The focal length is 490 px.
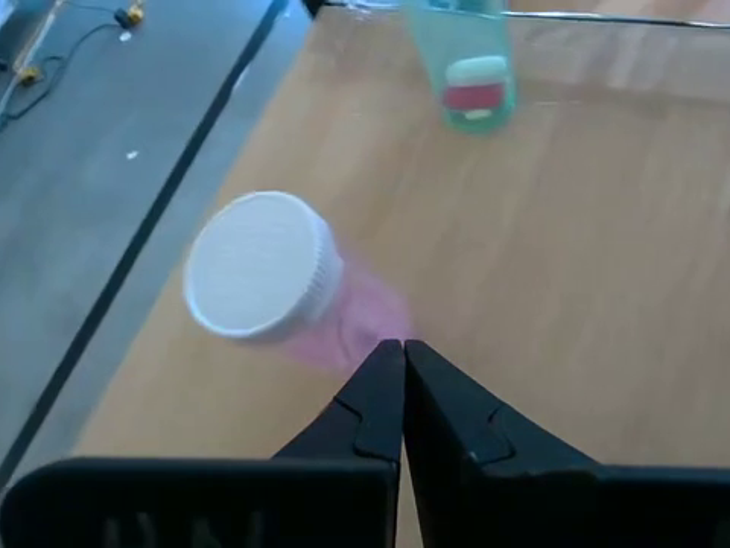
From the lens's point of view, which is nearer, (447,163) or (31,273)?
(447,163)

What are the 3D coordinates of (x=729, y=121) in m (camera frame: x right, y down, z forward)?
(0.091, -0.038, 0.123)

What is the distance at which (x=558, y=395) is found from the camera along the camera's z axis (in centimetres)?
11.5

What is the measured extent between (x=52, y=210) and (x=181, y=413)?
83.76 inches

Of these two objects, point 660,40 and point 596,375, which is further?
point 660,40

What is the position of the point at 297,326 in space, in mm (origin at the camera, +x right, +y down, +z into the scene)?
(-12, 9, 86)

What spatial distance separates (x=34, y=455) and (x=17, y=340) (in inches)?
17.57

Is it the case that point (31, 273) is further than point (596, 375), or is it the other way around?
point (31, 273)

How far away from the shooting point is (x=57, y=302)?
5.514ft

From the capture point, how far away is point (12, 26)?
2.566 m

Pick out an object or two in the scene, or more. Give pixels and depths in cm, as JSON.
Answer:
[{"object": "pink medicine bottle", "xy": [265, 285], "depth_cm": 8.5}, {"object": "pale green bottle", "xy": [476, 75], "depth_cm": 14.2}]

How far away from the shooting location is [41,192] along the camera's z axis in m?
1.981

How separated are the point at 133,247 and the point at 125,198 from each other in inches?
9.02

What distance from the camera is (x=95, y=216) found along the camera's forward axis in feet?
5.881

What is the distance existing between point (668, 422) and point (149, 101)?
7.194 feet

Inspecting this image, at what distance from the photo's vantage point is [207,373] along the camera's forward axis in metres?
0.150

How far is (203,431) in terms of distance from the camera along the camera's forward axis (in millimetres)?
143

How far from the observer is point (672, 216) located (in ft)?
0.394
